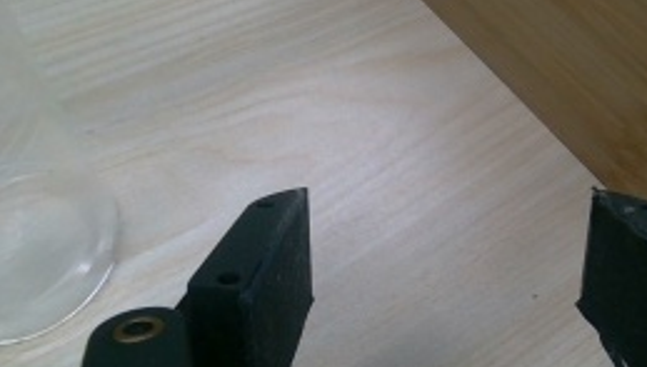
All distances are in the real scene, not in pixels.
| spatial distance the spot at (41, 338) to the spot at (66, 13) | 11cm |
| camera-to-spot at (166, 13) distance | 20cm |
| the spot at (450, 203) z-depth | 15cm |
